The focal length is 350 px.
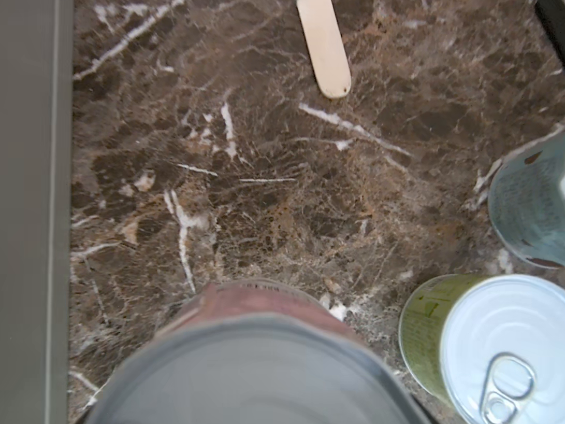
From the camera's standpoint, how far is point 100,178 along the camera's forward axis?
0.817ft

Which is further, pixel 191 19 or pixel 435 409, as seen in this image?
pixel 191 19

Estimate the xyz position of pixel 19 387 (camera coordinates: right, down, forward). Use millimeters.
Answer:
(-153, 96, 190)

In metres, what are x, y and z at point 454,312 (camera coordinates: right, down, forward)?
(0.083, 0.046, 0.177)

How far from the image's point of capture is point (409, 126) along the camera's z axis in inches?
10.01

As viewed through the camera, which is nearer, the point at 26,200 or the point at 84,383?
the point at 26,200

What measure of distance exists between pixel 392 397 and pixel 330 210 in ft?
0.61

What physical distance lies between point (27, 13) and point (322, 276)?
256mm

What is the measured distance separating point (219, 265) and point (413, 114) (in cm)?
16.9

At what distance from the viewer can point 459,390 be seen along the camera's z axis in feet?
0.56

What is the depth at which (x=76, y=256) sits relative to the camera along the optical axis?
0.24 metres

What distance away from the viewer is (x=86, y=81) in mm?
261

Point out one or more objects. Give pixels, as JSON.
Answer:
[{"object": "pink-labelled can", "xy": [243, 420]}]

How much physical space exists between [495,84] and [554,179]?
0.10 meters

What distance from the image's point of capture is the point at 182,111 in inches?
10.09

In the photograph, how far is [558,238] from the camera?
19.8cm

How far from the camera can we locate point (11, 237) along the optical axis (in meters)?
0.19
